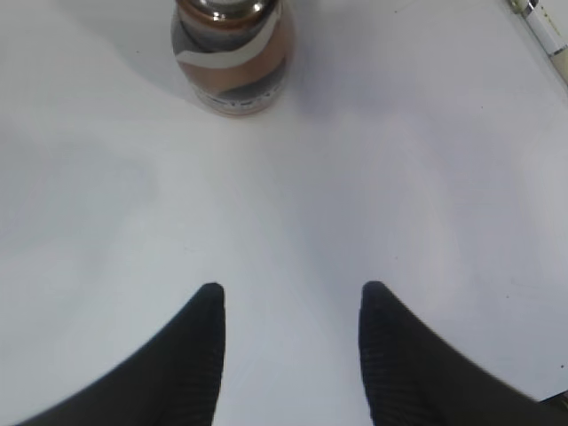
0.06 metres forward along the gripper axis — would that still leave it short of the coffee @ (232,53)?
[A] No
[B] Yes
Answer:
B
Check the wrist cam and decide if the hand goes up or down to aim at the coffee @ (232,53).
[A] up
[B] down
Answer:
A
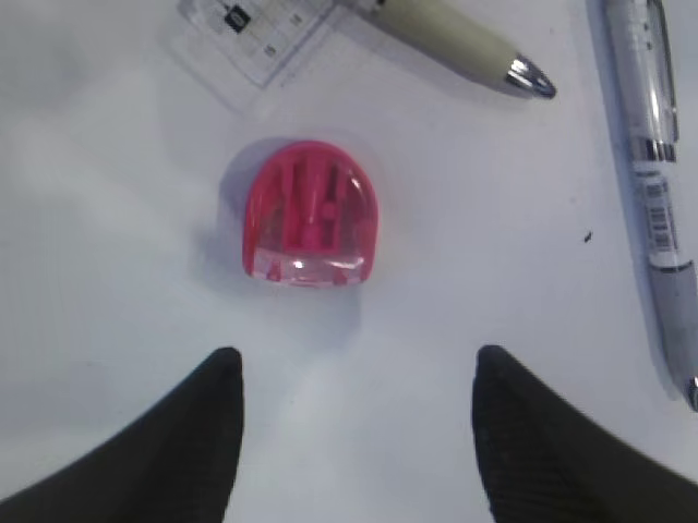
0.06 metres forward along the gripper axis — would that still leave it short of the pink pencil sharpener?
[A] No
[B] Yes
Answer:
A
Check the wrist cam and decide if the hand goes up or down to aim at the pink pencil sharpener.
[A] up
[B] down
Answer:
A
